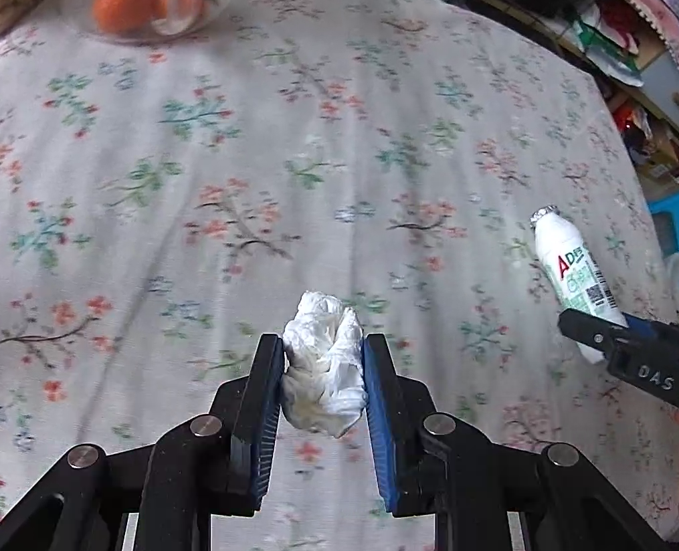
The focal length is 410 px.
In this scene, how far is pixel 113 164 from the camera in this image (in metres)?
0.17

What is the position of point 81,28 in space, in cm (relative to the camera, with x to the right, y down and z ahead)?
(-16.0, -15.0, 18.0)

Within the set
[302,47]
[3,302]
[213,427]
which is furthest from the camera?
[302,47]

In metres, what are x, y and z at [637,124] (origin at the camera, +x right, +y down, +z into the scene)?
(0.894, -0.422, 0.911)

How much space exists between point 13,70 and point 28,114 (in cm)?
4.3

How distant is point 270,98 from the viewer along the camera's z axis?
0.718 ft

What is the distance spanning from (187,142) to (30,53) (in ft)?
0.43

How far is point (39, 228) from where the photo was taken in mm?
150

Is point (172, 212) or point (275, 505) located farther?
point (172, 212)

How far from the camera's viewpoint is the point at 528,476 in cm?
6.5

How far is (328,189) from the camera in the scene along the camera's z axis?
213 mm

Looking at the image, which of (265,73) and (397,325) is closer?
(397,325)

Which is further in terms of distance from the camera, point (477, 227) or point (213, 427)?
point (477, 227)

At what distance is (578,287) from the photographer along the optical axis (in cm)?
23.9

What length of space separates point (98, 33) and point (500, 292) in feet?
0.98

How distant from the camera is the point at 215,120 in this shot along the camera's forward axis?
0.20m

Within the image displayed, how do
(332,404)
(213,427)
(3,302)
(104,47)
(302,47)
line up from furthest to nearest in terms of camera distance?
(302,47)
(104,47)
(3,302)
(332,404)
(213,427)

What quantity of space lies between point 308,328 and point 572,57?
1074 millimetres

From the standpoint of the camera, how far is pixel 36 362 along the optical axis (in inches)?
5.27

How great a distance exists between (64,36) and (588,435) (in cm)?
44.0

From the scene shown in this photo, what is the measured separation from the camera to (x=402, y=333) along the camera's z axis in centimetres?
20.3

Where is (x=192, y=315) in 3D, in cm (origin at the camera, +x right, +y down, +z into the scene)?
(-6.3, 1.8, 16.7)

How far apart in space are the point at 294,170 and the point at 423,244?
8.3 cm
